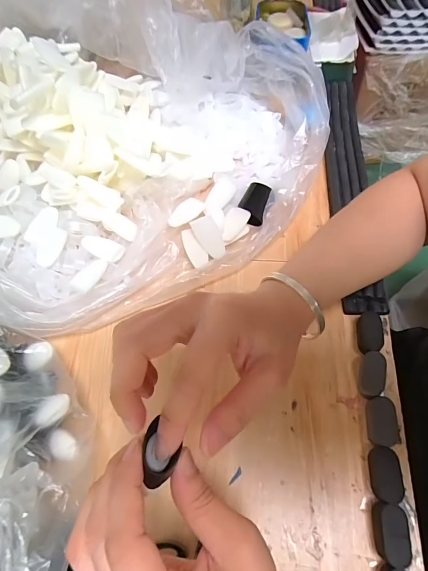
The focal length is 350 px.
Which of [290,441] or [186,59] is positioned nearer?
[290,441]

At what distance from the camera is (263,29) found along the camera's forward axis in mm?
382

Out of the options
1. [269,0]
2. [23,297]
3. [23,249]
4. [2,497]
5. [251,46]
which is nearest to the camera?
[2,497]

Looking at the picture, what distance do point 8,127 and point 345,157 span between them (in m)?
0.385

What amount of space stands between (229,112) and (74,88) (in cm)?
18.6

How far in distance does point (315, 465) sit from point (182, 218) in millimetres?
270

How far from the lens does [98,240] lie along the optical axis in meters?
0.355

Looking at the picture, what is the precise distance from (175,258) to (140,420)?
205 millimetres

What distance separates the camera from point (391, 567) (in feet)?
0.760

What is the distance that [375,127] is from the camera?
1.206 meters

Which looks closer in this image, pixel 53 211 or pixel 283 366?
pixel 283 366

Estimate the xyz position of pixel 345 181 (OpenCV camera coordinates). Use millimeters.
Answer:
(153, -121, 400)

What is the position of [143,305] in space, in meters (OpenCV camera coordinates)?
(-0.070, 0.020, 0.344)

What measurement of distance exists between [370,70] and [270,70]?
86.0 centimetres

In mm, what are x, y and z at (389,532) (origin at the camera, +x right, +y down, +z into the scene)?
(122, 171, 239)

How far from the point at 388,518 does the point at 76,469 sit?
224 millimetres

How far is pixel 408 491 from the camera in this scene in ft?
0.865

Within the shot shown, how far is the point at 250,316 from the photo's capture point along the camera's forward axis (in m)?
0.193

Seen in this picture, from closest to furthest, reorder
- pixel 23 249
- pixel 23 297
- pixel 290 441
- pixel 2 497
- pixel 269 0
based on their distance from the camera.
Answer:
1. pixel 2 497
2. pixel 290 441
3. pixel 23 297
4. pixel 23 249
5. pixel 269 0

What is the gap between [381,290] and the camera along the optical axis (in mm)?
324

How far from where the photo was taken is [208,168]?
1.301ft

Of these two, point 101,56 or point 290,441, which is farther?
point 101,56

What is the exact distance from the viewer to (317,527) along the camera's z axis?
10.22 inches
